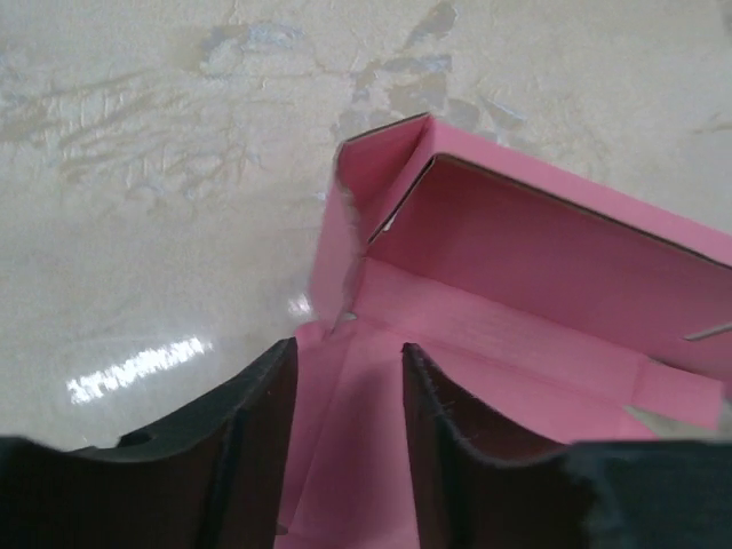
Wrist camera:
Query: Depth to the point at <112, 247>, please. (Unit: centimeters) Roughly is fine. Don't use digits.
Result: Seventeen centimetres.
Query: Could you work out the distance between the point at <112, 247> and the point at <220, 512> in centimeters? Roughly is fine. Don't use digits.
Result: Thirteen centimetres.
Query: Figure out whether the point at <291, 48> or the point at <158, 293> is nearer the camera.
Result: The point at <158, 293>.
Query: From the camera, how far is the point at <220, 512> in centimeters? Roughly is fine. Don't use digits.
Result: Seven centimetres.
Query: In this picture, how far from the camera is the point at <454, 170> in centimeters? Roughly is fine. Don't use digits.
Result: Twelve centimetres.
